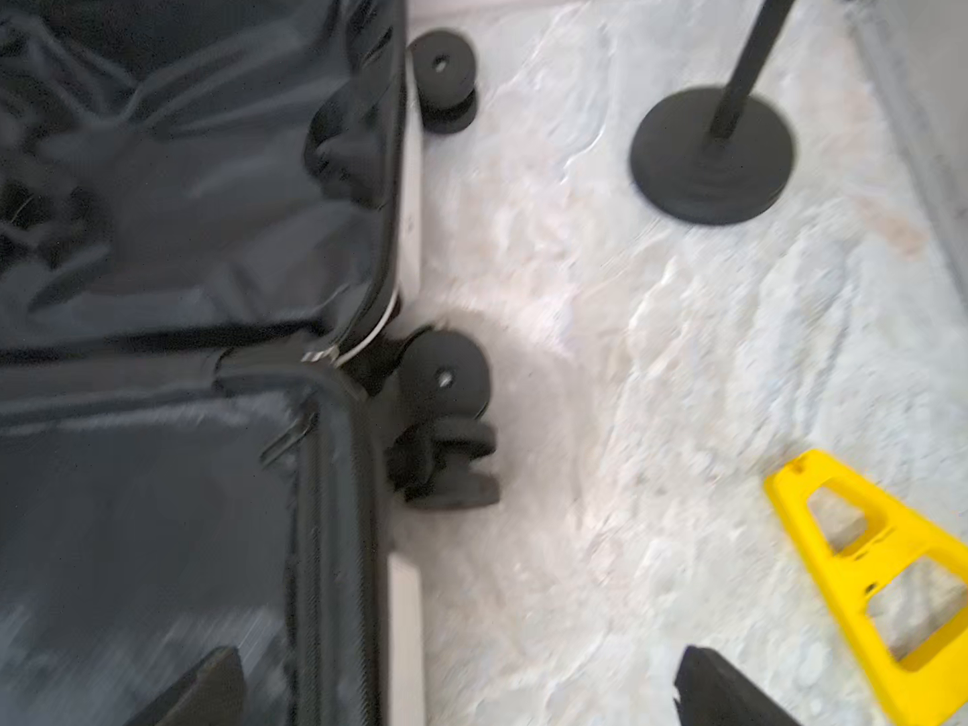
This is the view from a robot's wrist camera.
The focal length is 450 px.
Operator: Give me the depth of the black caster wheel at column 445, row 378.
Robot: approximately 28.6cm
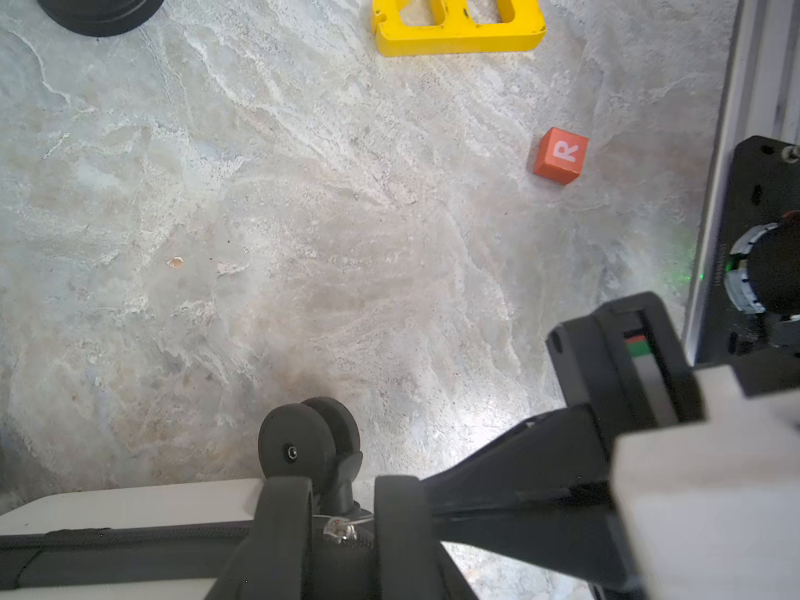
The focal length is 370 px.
Operator: Give me the depth of the orange block.
Robot: approximately 28.0cm
